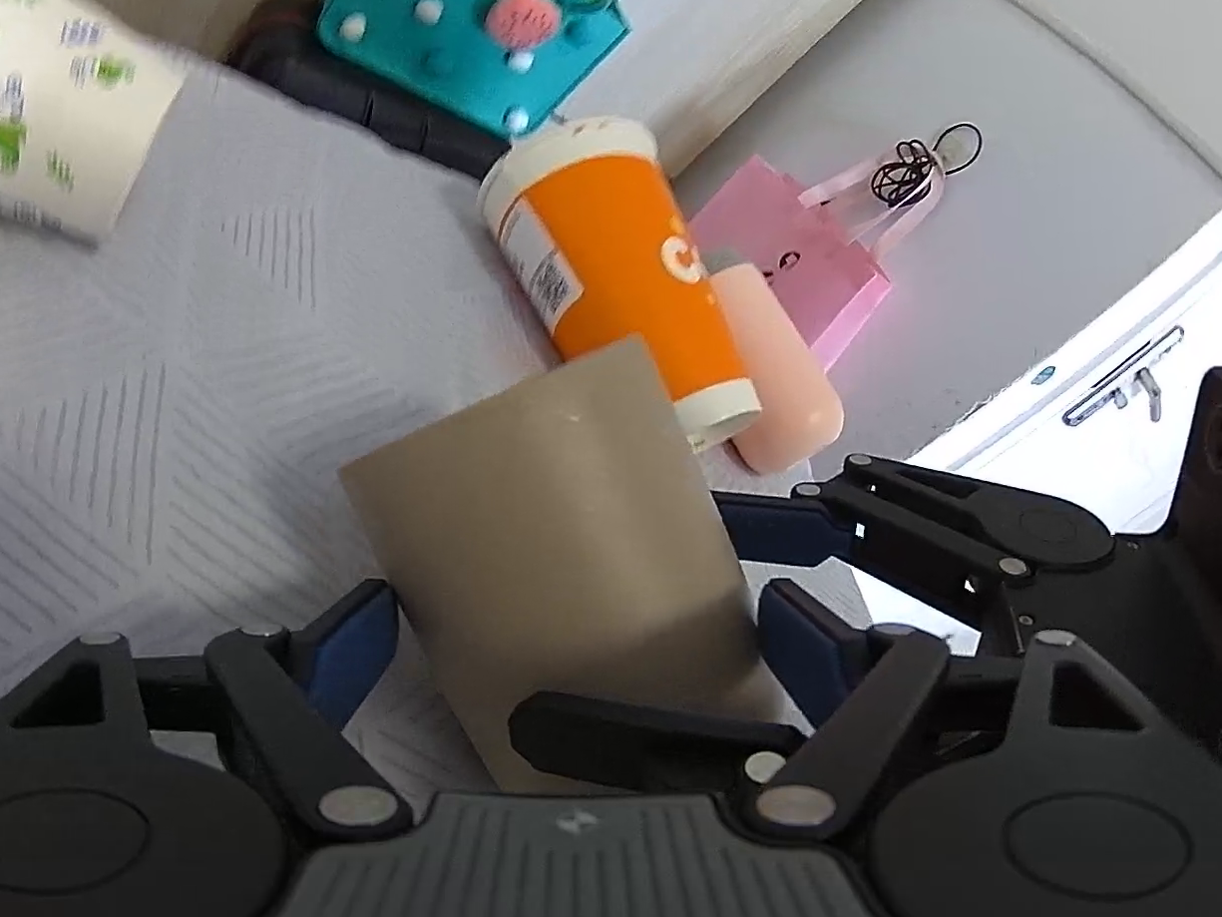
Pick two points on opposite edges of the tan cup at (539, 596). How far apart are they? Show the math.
Real size ≈ 6.4 cm
Opposite edges: (424, 648), (719, 518)
Size in the image = √((719 − 424)² + (648 − 518)²) = 322 px
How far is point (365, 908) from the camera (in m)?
0.04
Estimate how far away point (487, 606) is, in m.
0.13
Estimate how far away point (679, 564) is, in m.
0.14
